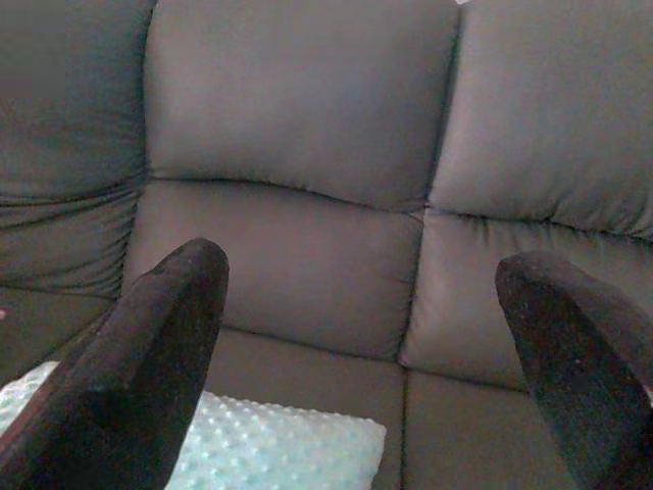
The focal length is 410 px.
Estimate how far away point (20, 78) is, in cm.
66.4
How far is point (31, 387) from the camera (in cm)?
43.6
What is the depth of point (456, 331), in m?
0.649
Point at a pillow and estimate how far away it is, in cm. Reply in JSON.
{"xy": [241, 444], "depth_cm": 39.5}
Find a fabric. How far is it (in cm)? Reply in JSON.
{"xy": [316, 96], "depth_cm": 62.9}
